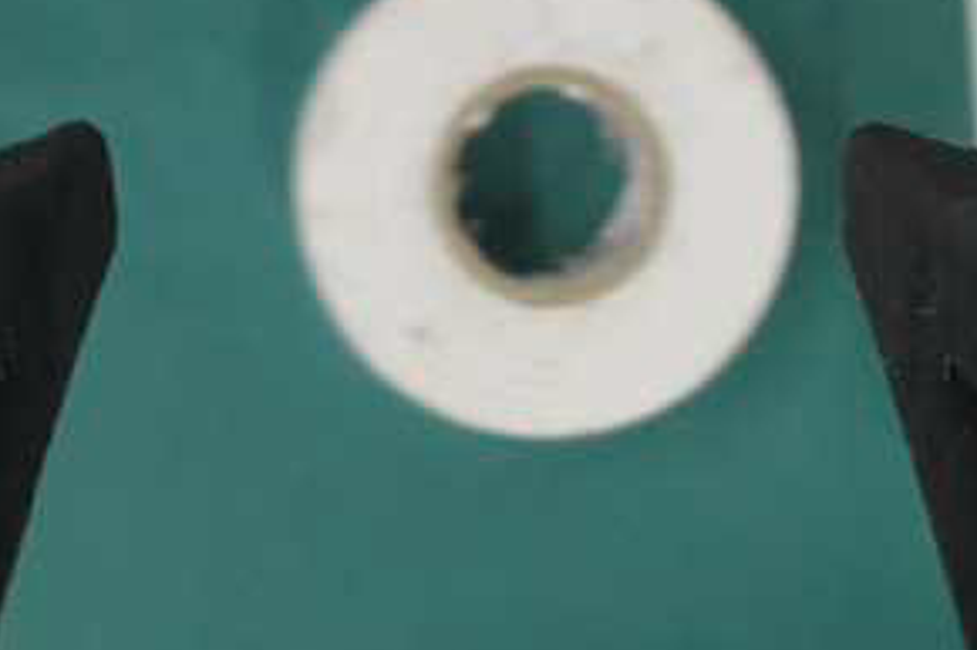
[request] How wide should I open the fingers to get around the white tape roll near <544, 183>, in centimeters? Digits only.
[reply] 7.5
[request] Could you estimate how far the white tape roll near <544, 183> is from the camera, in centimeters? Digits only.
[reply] 34.1
